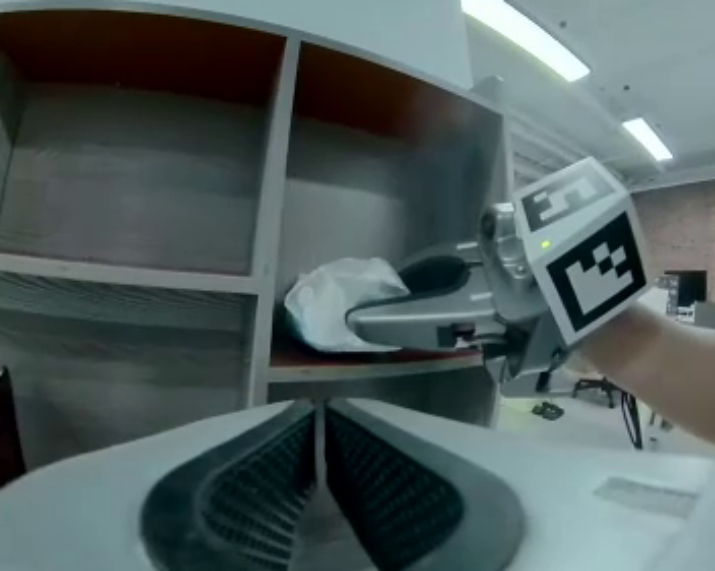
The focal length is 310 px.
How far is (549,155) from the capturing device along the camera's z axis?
363.0 centimetres

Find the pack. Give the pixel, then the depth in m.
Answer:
(342, 303), 0.227 m

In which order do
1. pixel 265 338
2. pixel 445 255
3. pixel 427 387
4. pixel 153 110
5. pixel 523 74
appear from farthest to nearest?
pixel 523 74
pixel 427 387
pixel 153 110
pixel 445 255
pixel 265 338

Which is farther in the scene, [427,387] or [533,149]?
[533,149]

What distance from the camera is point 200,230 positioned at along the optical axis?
30.4cm

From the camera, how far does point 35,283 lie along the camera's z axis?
0.217 meters

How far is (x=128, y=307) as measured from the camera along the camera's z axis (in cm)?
26.7

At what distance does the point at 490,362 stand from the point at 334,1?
1.696ft

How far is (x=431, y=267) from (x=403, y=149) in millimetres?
246

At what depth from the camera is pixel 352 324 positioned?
21.9 centimetres

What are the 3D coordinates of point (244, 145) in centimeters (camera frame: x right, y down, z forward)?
(-12.9, -16.4, 31.8)

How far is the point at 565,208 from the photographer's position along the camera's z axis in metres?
0.156

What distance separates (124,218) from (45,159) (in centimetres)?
12.3

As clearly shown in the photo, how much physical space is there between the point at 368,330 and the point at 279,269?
170mm

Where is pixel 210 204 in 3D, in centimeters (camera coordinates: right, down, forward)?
(-16.3, -9.0, 30.7)

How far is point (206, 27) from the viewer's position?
18.2 centimetres

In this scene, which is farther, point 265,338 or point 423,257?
point 423,257

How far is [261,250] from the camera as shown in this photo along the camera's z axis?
209mm
